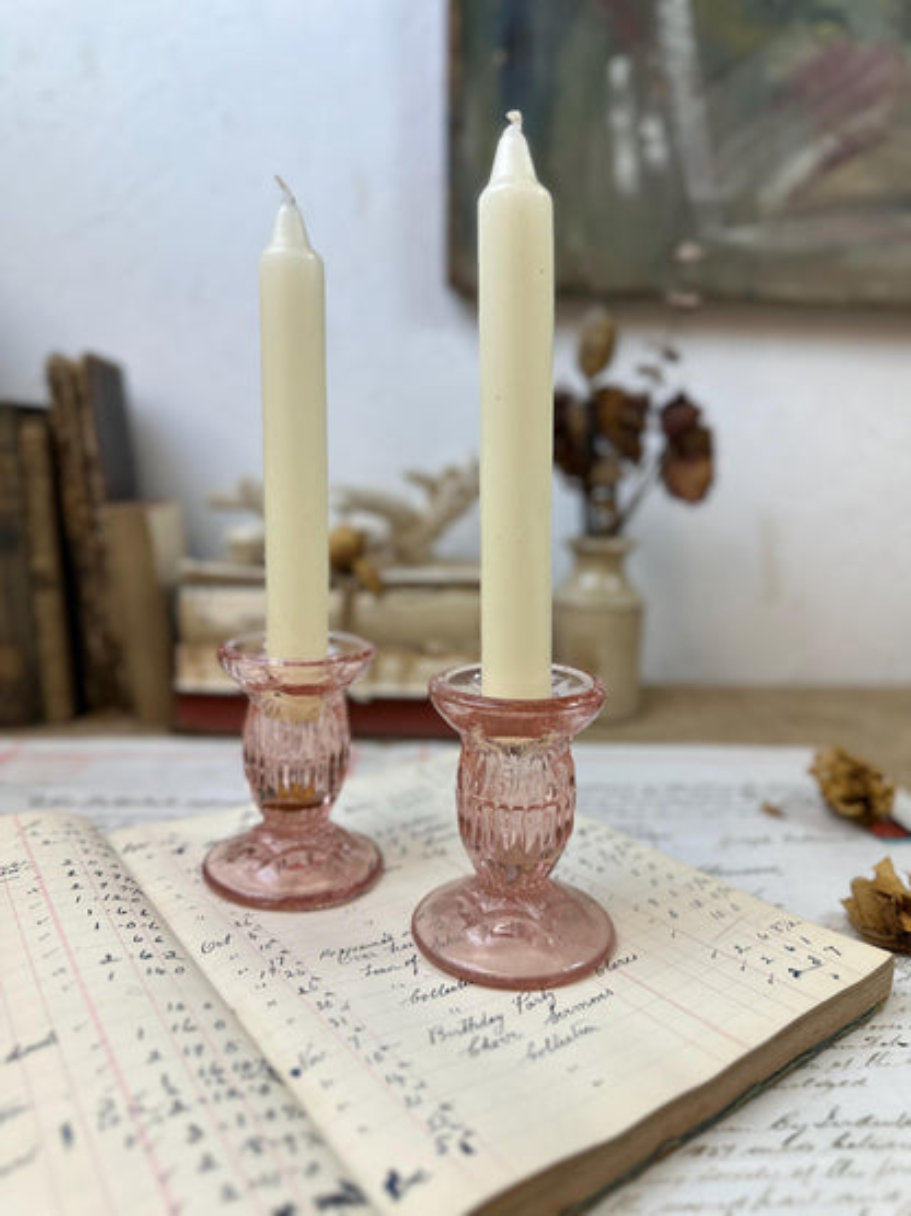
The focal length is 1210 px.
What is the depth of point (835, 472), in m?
0.834
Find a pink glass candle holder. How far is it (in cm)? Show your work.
Position in the image: (515, 840)
Edge pixels: (513, 987), (517, 702)
Size in pixels = √((517 - 513)² + (987 - 702)²) = 285 px
Physical size ≈ 8.8 cm
Depth = focal length × physical size / size in pixels = 1210 × 8.8 / 285 = 37.4 cm
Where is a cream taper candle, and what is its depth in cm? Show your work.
Position in the image: (517, 419)
Edge pixels: (513, 112), (517, 695)
Size in pixels = √((517 - 513)² + (695 - 112)²) = 583 px
Physical size ≈ 17.1 cm
Depth = focal length × physical size / size in pixels = 1210 × 17.1 / 583 = 35.5 cm
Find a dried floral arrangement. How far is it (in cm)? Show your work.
Position in the image: (627, 434)
Edge pixels: (594, 312), (642, 498)
Size in pixels = √((642 - 594)² + (498 - 312)²) = 192 px
Physical size ≈ 10.9 cm
Depth = focal length × physical size / size in pixels = 1210 × 10.9 / 192 = 68.7 cm
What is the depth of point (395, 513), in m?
0.722
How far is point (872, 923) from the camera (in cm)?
41.3
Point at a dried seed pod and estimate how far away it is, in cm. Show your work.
Position in the image: (852, 785)
Edge pixels: (815, 756), (888, 816)
Size in pixels = √((888 - 815)² + (816 - 756)²) = 94 px
Physical size ≈ 4.0 cm
Depth = focal length × physical size / size in pixels = 1210 × 4.0 / 94 = 51.5 cm
